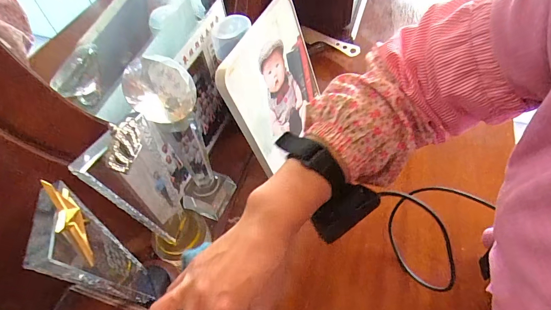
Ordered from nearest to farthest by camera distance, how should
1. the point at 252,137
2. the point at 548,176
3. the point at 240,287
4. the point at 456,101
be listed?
the point at 548,176 < the point at 240,287 < the point at 456,101 < the point at 252,137

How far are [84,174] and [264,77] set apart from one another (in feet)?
0.896

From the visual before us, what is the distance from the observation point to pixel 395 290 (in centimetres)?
46.9

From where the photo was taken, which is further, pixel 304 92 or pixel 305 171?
pixel 304 92

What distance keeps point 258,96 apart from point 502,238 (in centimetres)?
31.8

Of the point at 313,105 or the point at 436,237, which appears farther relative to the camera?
the point at 436,237

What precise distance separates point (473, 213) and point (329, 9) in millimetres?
565

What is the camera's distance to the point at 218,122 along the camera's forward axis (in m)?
0.614

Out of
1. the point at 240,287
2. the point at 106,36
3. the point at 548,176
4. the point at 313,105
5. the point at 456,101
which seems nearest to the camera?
the point at 548,176

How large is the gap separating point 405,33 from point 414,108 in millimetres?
76

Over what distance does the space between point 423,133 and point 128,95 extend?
31.6cm

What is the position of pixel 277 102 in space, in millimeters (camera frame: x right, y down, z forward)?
(2, -79, 513)

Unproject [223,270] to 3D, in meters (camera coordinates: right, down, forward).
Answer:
(-0.042, 0.094, 0.279)

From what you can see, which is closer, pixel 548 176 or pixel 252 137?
pixel 548 176

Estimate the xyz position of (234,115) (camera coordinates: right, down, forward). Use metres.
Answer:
(-0.053, -0.051, 0.442)

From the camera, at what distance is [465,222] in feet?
1.717

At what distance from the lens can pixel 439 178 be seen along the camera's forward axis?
0.580 meters

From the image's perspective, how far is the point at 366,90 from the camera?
332 mm

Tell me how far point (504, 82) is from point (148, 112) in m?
0.347

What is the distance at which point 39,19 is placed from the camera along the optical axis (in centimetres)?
214.5

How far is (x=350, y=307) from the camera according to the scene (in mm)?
467

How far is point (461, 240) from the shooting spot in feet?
1.677

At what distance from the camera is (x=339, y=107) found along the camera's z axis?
325mm
